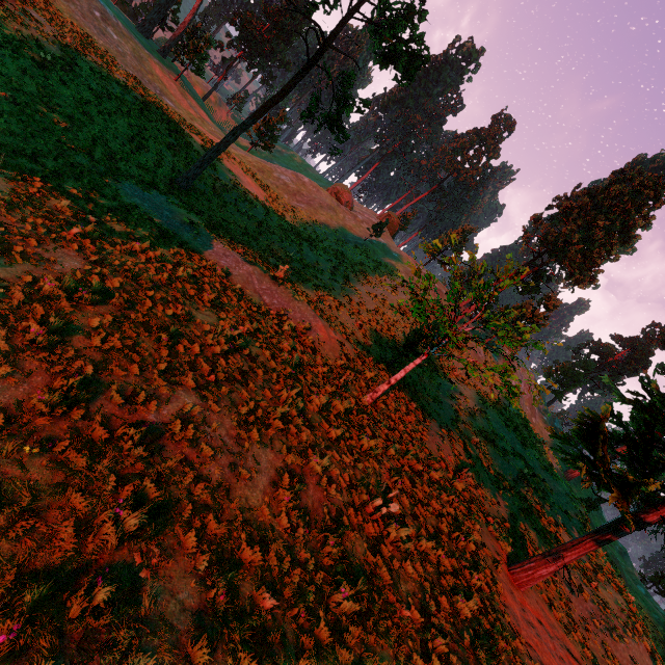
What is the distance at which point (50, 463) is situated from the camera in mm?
4578

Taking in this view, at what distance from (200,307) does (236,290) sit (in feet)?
11.5

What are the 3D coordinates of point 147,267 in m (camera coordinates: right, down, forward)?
(-5.66, -1.98, 10.14)

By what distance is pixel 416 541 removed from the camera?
813 centimetres

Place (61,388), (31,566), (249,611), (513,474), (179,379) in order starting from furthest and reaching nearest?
(513,474)
(179,379)
(61,388)
(249,611)
(31,566)

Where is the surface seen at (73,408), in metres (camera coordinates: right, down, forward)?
(-4.26, 1.25, 5.46)

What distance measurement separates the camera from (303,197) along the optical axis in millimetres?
40344

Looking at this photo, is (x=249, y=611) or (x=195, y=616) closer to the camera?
(x=195, y=616)

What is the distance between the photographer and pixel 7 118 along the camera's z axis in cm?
1406

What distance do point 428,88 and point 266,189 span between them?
6208 centimetres

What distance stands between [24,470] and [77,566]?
1494 millimetres

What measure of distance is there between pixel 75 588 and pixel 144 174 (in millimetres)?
20459

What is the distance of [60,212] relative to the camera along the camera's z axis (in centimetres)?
1084

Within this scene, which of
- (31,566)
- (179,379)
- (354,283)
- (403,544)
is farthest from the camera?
(354,283)

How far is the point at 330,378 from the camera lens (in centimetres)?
1198

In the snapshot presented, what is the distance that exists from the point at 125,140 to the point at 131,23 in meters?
35.4

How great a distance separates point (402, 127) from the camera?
71688mm

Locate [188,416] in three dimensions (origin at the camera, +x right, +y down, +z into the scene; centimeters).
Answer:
(-279, 162, 646)

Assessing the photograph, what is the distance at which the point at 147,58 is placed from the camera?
3356 cm

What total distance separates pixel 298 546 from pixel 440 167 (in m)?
87.9

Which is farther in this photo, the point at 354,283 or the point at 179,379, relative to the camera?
the point at 354,283

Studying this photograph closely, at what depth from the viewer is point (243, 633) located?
432 centimetres

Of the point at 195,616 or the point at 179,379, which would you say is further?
the point at 179,379
